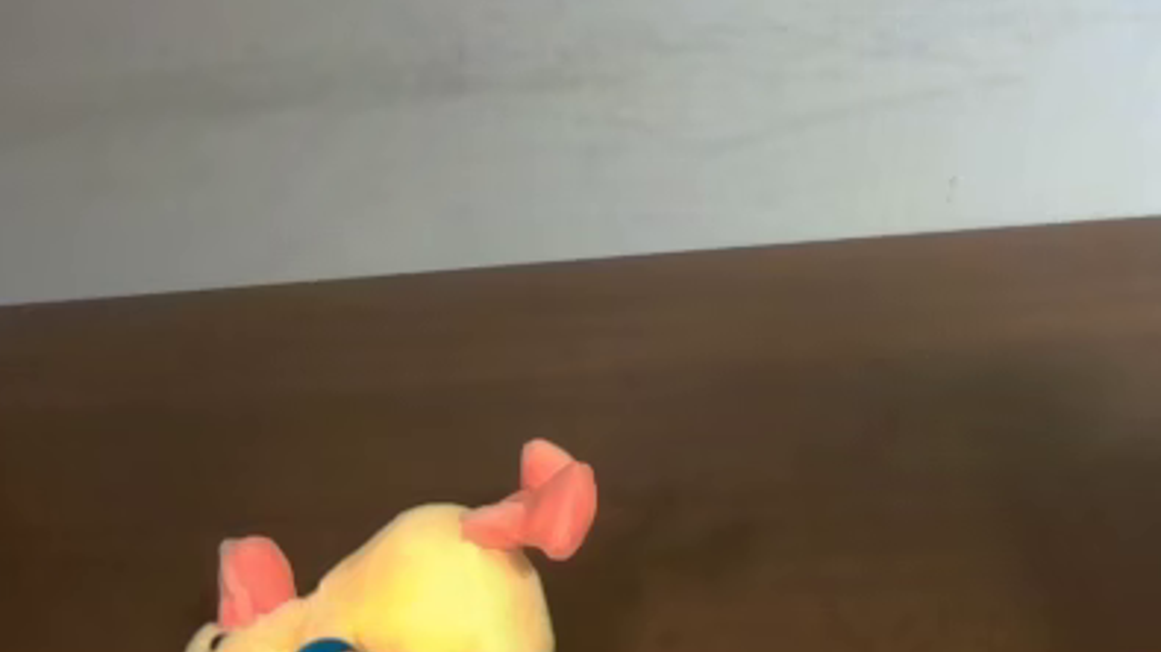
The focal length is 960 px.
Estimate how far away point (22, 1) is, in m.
0.561
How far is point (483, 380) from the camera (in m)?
0.505
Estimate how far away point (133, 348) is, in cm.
58.2
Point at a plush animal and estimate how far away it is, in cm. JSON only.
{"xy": [415, 644], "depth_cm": 28.3}
